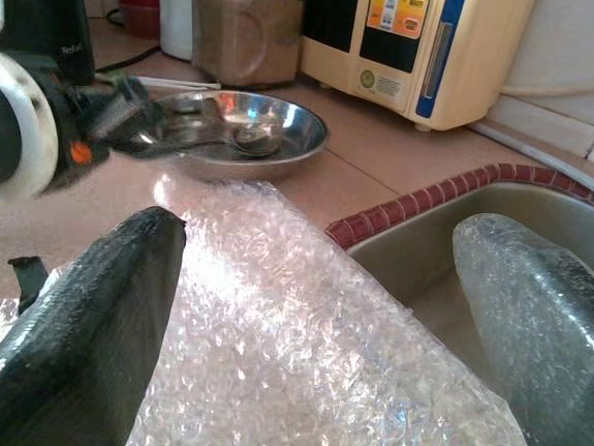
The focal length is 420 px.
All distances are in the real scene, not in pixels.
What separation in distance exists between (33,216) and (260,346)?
0.20 metres

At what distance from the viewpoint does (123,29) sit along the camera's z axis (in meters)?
0.71

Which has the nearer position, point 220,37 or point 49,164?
point 49,164

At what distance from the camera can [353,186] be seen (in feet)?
1.17

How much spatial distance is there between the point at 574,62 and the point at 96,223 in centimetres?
50.8

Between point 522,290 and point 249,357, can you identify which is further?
point 249,357

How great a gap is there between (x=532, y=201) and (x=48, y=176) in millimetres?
428

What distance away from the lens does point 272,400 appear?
15.4 cm

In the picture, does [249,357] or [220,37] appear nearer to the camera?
[249,357]

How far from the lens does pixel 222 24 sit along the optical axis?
18.46 inches

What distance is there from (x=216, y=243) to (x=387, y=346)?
0.325 feet

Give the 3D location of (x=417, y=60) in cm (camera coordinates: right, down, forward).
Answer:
(12.2, -16.4, 41.7)

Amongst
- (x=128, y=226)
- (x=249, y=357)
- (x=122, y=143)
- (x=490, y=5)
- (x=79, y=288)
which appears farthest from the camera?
(x=490, y=5)

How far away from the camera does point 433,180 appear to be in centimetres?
38.7

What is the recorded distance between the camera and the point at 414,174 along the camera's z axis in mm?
392

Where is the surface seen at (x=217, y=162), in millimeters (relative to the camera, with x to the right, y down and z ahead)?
(-56, -42, 292)

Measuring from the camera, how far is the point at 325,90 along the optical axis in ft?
1.83

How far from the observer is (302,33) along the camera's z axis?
52.8 centimetres

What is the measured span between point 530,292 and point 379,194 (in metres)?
0.29

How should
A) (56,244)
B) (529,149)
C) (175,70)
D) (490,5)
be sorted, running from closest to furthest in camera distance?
(56,244) < (490,5) < (529,149) < (175,70)

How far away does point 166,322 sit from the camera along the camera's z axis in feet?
0.29

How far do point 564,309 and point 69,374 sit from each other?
7.2 centimetres

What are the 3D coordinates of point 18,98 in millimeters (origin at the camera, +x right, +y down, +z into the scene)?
(-117, -52, 173)
